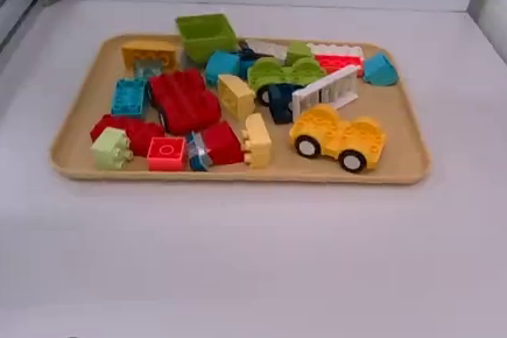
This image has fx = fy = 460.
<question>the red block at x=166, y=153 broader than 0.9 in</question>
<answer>yep</answer>
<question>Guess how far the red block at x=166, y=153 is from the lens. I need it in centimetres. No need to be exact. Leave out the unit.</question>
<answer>44</answer>
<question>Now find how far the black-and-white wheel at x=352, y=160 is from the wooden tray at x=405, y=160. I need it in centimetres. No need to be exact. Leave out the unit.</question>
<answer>7</answer>
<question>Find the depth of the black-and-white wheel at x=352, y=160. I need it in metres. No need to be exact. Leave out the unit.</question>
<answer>0.46</answer>
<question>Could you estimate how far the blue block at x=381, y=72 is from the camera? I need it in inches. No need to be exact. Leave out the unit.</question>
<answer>23</answer>
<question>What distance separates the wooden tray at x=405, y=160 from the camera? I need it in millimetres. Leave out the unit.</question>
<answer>488</answer>
